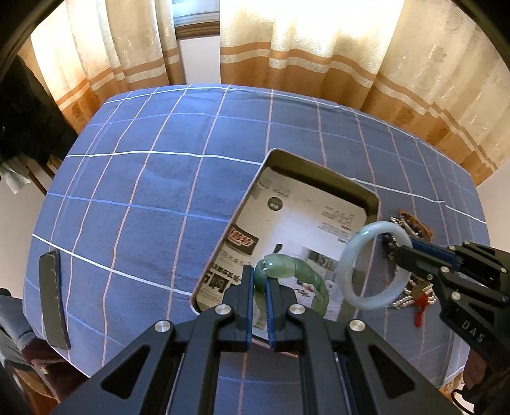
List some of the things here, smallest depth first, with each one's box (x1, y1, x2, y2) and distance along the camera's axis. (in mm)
1. newspaper: [196, 168, 366, 320], 238 mm
2. rectangular tray: [190, 148, 379, 321], 240 mm

